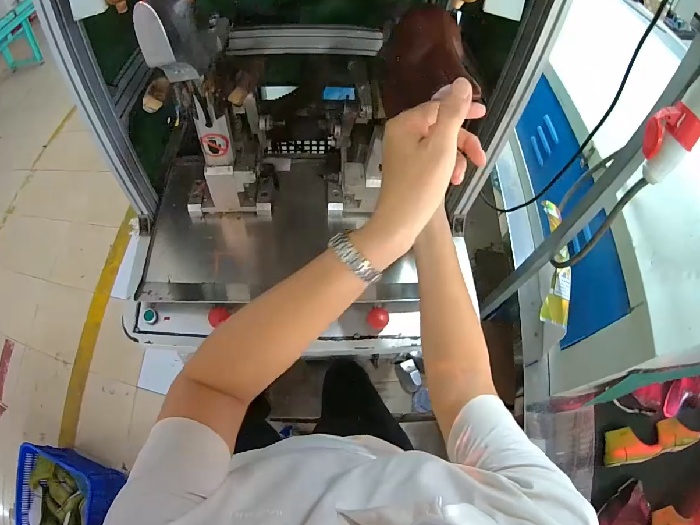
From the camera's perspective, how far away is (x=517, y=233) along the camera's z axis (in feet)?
3.12

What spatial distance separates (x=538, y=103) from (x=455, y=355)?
923mm

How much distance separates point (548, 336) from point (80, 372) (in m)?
1.88

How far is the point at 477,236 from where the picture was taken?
1.85 metres

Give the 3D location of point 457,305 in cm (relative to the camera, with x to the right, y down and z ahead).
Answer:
(14.0, 5.6, 44.8)

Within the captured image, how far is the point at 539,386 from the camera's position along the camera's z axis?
0.76 m

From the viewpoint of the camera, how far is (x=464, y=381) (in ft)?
1.34

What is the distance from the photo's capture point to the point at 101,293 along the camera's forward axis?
57.47 inches

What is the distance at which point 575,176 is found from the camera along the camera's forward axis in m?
0.73

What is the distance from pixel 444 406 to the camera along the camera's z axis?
402 mm

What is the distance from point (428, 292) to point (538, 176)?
700mm

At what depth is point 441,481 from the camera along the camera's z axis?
0.26m

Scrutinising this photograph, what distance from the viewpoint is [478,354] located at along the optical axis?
0.43 meters

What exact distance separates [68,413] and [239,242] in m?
1.38

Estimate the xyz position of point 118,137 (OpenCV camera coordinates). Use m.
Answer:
(-0.414, -0.221, 0.515)

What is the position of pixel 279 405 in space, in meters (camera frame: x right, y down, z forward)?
(-0.259, 0.538, 1.253)
